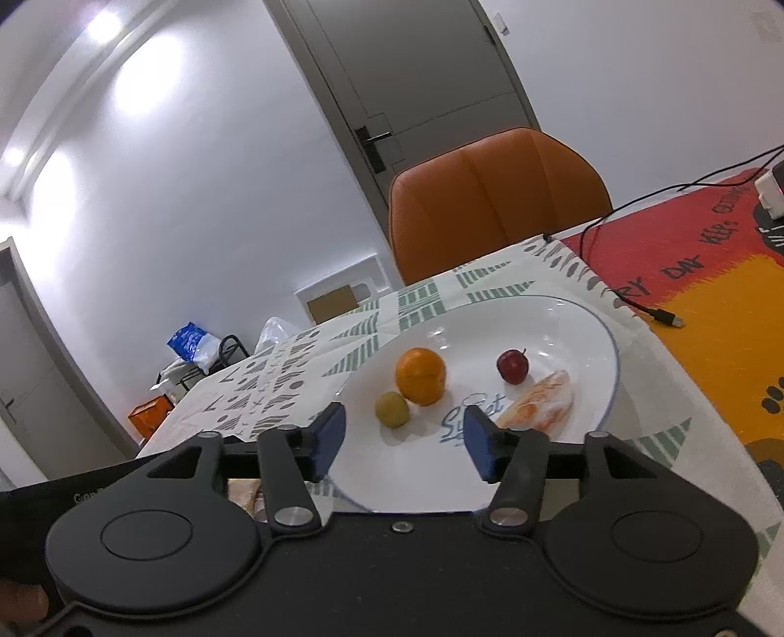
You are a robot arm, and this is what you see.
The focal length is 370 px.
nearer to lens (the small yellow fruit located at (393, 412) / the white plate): The white plate.
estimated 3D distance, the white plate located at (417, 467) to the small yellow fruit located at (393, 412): 0.05 metres.
